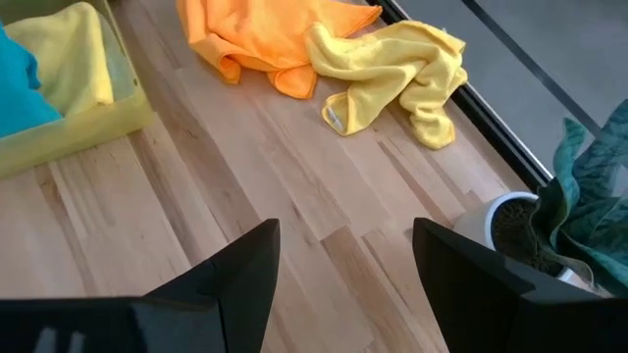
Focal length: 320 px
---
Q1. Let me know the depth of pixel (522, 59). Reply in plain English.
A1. Depth: 176.2 centimetres.

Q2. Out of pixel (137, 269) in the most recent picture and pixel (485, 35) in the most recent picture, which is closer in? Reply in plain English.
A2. Should be pixel (137, 269) in the most recent picture.

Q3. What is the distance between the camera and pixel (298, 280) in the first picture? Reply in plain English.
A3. 34.7 centimetres or so.

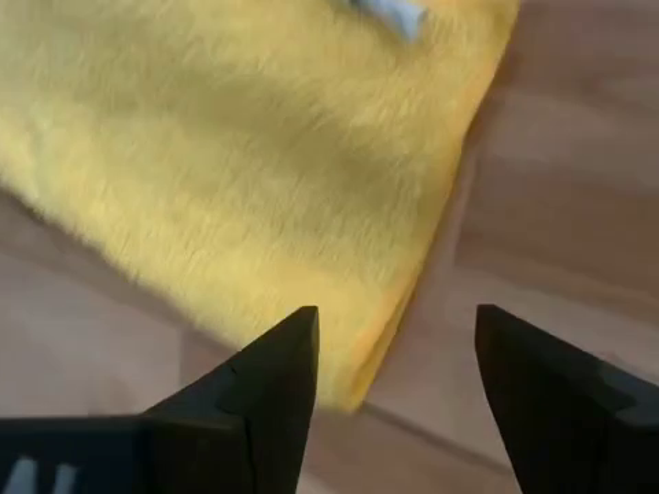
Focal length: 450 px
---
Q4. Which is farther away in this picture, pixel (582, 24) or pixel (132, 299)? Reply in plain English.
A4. It would be pixel (132, 299).

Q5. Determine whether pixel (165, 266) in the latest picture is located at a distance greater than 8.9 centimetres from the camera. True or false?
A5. true

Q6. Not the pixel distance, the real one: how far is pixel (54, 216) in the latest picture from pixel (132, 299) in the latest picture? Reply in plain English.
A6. The distance is about 5.8 centimetres.

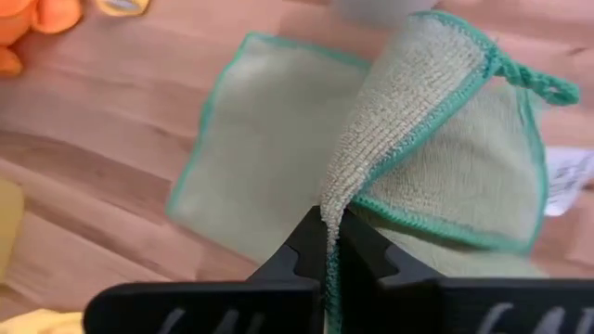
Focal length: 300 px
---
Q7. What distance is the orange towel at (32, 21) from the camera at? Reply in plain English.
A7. I'd estimate 31.7 centimetres.

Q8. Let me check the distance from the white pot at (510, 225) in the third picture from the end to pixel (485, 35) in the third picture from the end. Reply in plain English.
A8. Estimated: 186.2 centimetres.

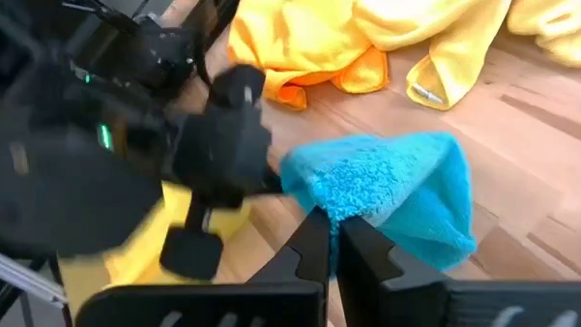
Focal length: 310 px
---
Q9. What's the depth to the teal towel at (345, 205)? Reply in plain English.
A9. Estimated at 9.9 centimetres.

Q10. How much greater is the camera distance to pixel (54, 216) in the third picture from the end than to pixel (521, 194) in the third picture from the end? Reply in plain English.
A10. My estimate is 10.4 centimetres.

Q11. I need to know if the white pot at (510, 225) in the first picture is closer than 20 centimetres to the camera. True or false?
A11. false

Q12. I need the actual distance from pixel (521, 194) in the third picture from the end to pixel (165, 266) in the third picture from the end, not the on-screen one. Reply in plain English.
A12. Estimated: 13.9 centimetres.

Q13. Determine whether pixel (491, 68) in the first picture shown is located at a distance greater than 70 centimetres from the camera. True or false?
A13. true

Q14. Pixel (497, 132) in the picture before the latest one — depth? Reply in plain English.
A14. I'd estimate 18.7 centimetres.

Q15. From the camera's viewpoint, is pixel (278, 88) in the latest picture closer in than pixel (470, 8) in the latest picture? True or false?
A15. false

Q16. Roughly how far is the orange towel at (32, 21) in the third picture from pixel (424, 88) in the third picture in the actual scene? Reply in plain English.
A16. 41.2 centimetres

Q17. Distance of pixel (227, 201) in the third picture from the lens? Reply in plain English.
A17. It's about 26.4 centimetres away.

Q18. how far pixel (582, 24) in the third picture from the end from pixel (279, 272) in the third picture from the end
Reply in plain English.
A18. approx 11.3 centimetres

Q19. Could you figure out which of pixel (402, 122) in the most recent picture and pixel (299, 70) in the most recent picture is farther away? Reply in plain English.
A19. Farther: pixel (299, 70) in the most recent picture

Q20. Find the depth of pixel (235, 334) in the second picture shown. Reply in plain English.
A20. 17.2 centimetres from the camera.

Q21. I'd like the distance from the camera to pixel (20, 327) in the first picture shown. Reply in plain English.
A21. Pixel (20, 327) in the first picture shown sits about 3.5 centimetres away.

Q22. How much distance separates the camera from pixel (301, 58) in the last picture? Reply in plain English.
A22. It's roughly 38.3 centimetres from the lens.

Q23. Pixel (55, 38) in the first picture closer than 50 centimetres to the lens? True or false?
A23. true

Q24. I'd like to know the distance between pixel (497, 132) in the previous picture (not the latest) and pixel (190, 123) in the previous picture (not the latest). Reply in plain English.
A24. roughly 24.3 centimetres

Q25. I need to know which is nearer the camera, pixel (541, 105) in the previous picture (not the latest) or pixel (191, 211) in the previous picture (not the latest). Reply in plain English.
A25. Closer: pixel (541, 105) in the previous picture (not the latest)

